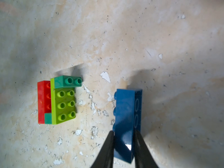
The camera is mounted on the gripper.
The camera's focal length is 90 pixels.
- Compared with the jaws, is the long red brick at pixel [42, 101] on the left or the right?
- My answer: left.
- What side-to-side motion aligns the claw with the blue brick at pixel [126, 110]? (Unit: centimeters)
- Something like 0.4 centimeters right.
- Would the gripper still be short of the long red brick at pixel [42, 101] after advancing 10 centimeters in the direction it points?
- no
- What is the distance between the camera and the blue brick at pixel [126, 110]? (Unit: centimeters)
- The depth is 8.7 centimeters.
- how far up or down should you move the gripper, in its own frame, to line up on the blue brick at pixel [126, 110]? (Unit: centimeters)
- I'd say 2.7 centimeters up.
